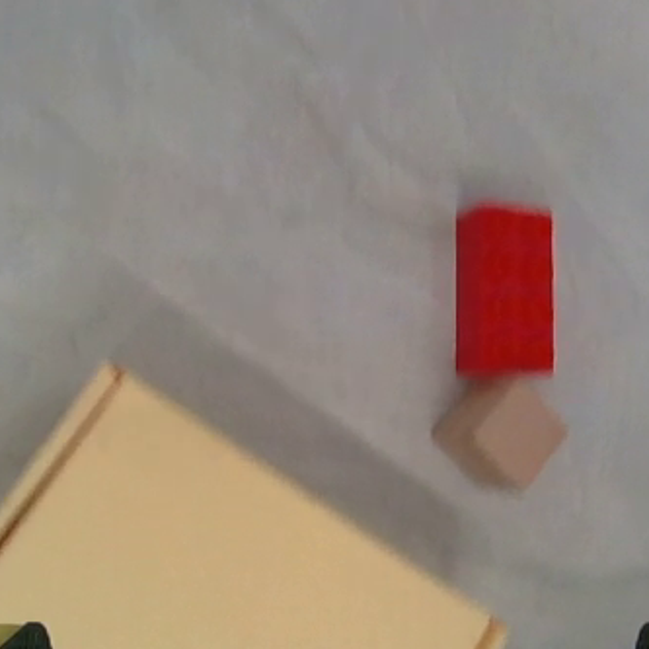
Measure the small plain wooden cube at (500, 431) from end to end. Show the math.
Actual size ≈ 4.1 cm
Opposite edges: (462, 393), (541, 472)
Apparent size = sqrt((541 - 462)^2 + (472 - 393)^2) = 112 px
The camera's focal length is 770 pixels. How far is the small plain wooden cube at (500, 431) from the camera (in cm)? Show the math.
Depth = focal length * actual size / apparent size = 770 * 4.1 / 112 = 28.2 cm
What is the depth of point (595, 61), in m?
0.330
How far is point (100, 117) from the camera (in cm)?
25.5
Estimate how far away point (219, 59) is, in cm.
27.1
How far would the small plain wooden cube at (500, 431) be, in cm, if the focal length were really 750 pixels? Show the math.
Depth = focal length * actual size / apparent size = 750 * 4.1 / 112 = 27.5 cm
